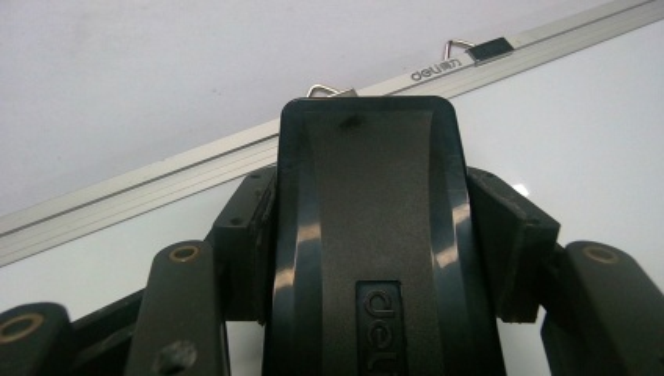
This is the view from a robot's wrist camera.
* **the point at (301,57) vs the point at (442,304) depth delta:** 8.5 centimeters.
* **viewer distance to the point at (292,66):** 15.2 centimeters.
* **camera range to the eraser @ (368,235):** 7.6 centimeters.
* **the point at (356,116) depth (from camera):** 9.3 centimeters.
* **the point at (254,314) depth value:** 7.1 centimeters.
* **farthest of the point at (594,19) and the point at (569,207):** The point at (594,19).
